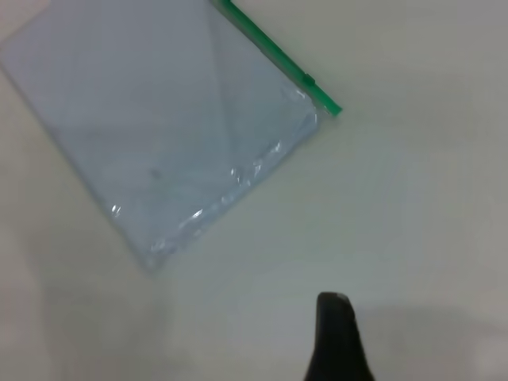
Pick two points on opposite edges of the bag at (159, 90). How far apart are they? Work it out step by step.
Real span ≈ 21.8 cm
Edge pixels: (70, 163), (249, 18)
Span in pixels = sqrt((249 - 70)^2 + (163 - 18)^2) = 230 px
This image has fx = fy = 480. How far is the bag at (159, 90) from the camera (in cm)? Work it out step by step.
Distance from the camera = focal length * real span / span in pixels = 480 * 21.8 / 230 = 45.5 cm
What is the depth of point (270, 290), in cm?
39.8
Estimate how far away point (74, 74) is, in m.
0.477
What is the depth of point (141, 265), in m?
0.419
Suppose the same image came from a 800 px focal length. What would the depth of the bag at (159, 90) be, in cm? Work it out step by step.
Distance from the camera = focal length * real span / span in pixels = 800 * 21.8 / 230 = 75.8 cm
